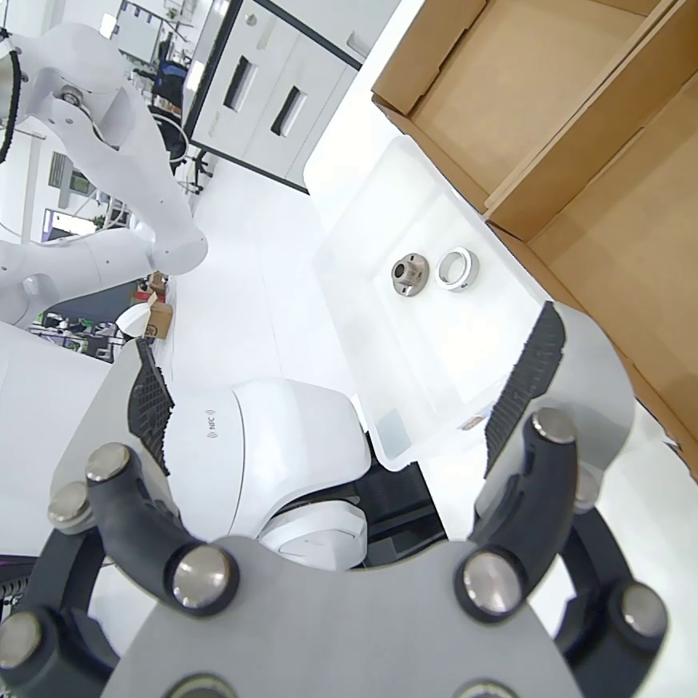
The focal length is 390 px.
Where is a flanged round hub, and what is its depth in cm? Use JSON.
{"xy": [410, 273], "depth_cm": 46.9}
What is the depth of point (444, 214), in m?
0.469
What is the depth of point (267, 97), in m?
0.907
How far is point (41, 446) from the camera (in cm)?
34.4
